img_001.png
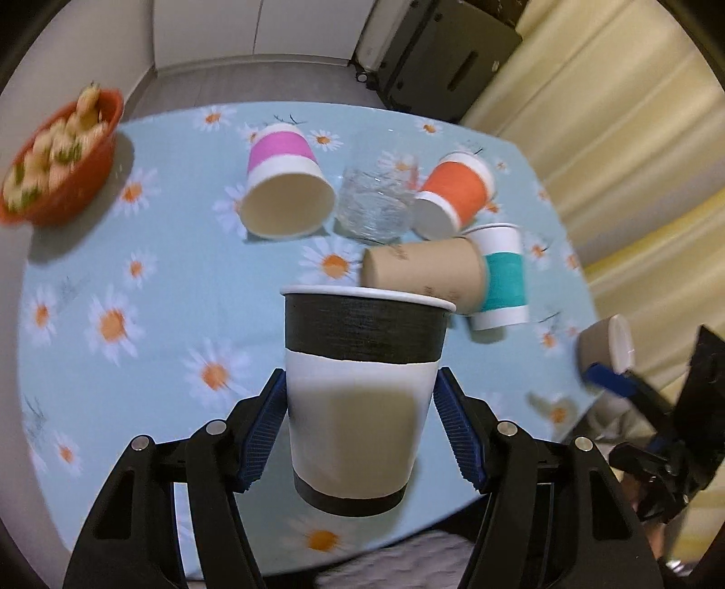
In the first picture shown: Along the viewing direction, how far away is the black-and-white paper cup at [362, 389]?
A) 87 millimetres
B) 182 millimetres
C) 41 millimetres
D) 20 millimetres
A
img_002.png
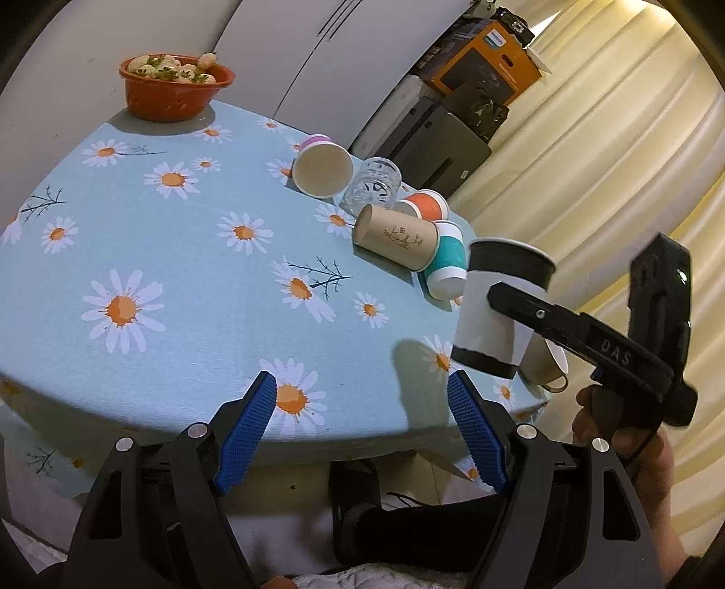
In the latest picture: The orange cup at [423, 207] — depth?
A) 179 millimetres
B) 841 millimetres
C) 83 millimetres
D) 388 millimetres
D
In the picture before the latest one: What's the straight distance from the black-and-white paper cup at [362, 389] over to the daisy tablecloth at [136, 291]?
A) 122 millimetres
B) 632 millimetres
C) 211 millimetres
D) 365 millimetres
C
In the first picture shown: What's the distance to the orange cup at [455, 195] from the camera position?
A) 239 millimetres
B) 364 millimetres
A
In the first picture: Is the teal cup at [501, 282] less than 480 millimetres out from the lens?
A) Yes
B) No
A
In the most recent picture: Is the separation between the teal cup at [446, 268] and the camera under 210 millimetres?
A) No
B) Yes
A
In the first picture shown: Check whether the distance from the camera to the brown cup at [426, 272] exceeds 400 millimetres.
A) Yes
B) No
B
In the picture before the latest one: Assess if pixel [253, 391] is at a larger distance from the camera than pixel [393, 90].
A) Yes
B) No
B
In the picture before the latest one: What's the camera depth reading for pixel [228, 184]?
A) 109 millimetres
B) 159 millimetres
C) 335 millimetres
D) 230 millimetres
D
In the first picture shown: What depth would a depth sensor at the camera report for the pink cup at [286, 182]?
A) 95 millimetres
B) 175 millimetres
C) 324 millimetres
B
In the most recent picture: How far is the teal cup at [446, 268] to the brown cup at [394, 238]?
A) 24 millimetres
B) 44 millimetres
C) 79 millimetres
C
